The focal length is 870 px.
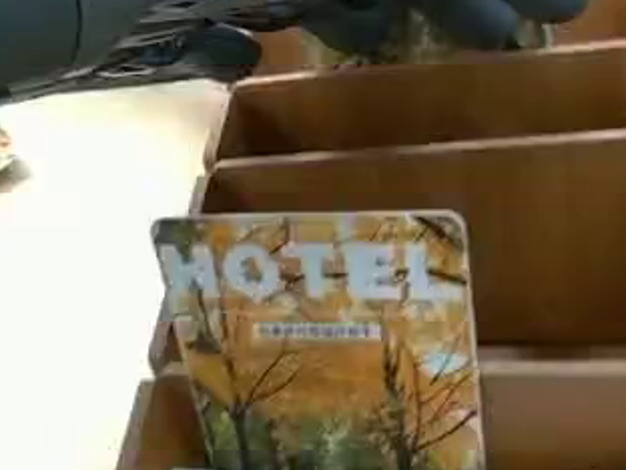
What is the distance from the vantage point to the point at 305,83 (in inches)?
7.98

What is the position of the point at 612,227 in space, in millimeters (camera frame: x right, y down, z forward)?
(63, -1, 176)

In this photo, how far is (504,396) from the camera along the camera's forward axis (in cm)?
14.5

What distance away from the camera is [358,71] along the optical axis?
0.651 feet

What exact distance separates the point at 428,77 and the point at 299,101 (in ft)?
0.102

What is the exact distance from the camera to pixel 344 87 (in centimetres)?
20.1

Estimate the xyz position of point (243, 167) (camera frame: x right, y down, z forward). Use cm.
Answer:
(-1.5, -1.5, 19.2)

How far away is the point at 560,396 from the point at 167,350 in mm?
73

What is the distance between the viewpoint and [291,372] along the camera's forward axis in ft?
0.502

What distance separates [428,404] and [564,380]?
24 mm

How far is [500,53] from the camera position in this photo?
18.8cm

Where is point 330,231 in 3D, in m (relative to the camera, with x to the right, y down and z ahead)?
(0.003, 0.000, 0.139)

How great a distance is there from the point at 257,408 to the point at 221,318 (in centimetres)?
2.0

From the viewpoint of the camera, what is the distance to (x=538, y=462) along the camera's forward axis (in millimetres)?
150

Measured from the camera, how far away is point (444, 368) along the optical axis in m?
0.144

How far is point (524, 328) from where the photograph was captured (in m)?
0.196
